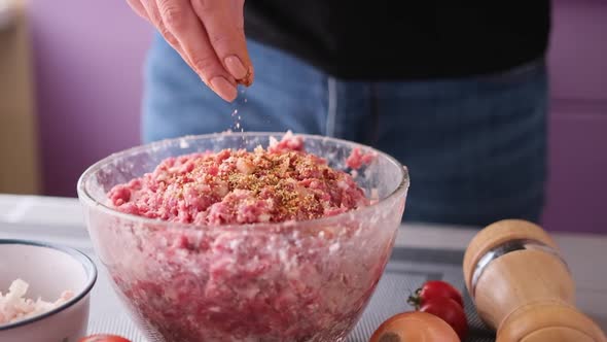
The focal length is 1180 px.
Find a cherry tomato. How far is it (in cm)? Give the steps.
Position in the image: (434, 293)
Opposite edges: (409, 296), (459, 292)
Size in pixels = √((459 − 409)² + (296 − 292)²) = 50 px
Physical size ≈ 3.4 cm
Distance = focal length × physical size / size in pixels = 1180 × 3.4 / 50 = 80.2 cm
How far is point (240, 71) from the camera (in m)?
0.735
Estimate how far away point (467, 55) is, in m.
1.064
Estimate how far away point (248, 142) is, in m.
0.867
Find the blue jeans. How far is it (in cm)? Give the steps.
Position in the image: (396, 120)
Opposite edges: (146, 79), (544, 157)
Size in pixels = √((544 − 146)² + (157 − 79)²) = 406 px
Physical size ≈ 38.2 cm
Distance = focal length × physical size / size in pixels = 1180 × 38.2 / 406 = 111.0 cm
